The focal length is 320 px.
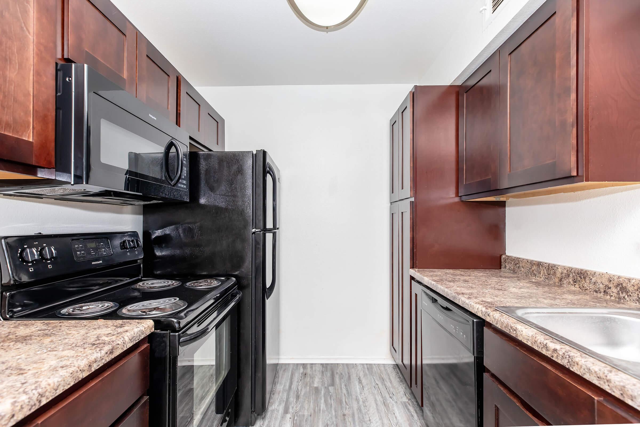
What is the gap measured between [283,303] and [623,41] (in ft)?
8.52

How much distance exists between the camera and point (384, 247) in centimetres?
281

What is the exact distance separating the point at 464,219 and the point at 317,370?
1683 mm

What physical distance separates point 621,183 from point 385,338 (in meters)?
2.07

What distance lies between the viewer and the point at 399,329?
7.97 ft

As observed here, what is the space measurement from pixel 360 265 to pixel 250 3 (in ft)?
6.81

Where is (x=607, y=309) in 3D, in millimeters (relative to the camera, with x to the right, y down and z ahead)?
(1008, 335, 1115)

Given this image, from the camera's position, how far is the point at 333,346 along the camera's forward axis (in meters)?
2.80

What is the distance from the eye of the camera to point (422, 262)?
81.4 inches

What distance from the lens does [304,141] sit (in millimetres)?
2838

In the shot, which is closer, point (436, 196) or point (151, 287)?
point (151, 287)

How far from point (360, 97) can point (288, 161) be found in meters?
0.87

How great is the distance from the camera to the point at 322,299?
281 cm

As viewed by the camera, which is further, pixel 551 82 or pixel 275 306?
pixel 275 306

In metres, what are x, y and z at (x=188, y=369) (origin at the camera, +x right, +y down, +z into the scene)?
(-0.46, 0.55, 1.12)

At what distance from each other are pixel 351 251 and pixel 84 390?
2.24m

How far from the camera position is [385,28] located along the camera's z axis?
2.04 m

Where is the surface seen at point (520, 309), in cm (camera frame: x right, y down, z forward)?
(70, 33, 111)

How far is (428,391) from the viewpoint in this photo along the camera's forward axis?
5.74ft

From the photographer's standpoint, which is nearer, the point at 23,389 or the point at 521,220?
the point at 23,389

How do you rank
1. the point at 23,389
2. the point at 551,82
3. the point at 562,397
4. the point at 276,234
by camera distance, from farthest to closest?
the point at 276,234 > the point at 551,82 > the point at 562,397 > the point at 23,389

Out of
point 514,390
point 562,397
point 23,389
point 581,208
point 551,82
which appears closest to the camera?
point 23,389

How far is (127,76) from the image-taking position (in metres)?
1.38
